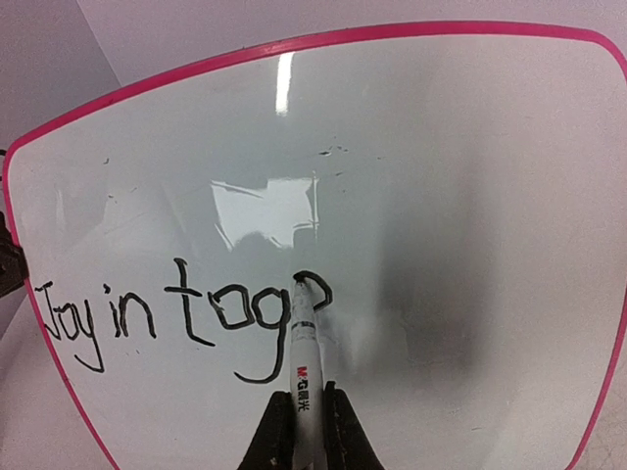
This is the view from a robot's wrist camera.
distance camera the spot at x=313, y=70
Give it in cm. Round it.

12 centimeters

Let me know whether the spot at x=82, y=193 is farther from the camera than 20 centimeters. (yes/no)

no

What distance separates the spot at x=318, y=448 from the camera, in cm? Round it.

7 centimeters

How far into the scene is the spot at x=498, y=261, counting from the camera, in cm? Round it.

13 centimeters

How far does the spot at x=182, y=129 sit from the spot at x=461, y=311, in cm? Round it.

14 centimeters

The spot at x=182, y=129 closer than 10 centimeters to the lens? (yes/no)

no

